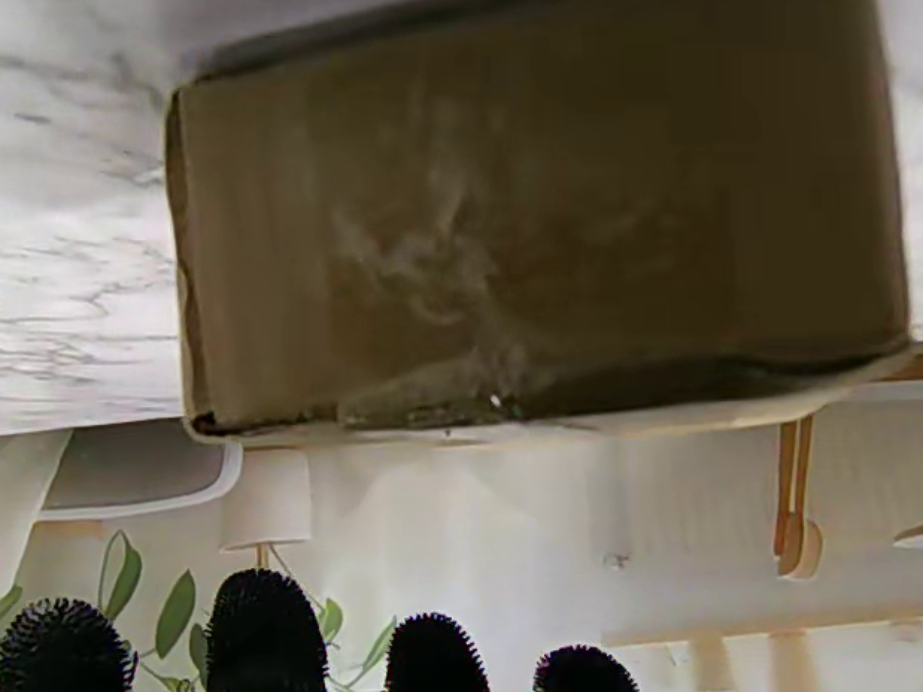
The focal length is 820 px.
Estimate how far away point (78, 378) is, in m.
0.333
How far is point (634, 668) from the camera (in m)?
0.605
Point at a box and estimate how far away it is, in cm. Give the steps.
Location: (533, 193)
Edges: (175, 223), (894, 157)
Size in the image = sqrt((894 - 175)^2 + (223 - 157)^2) = 722 px
True size: about 8.2 cm
Depth = focal length * true size / size in the image = 820 * 8.2 / 722 = 9.3 cm
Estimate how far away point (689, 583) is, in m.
0.616
